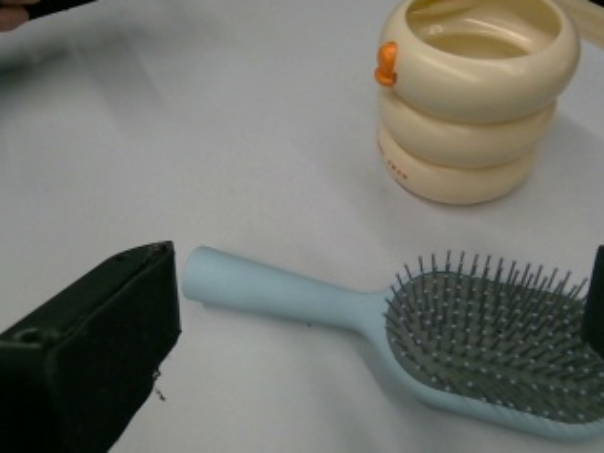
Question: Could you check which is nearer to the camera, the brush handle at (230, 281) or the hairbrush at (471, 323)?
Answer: the hairbrush

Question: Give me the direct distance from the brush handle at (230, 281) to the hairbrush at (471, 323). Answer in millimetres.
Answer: roughly 124 mm

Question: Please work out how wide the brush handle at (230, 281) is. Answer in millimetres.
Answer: roughly 23 mm

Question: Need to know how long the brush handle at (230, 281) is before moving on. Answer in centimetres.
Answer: roughly 9.9 cm

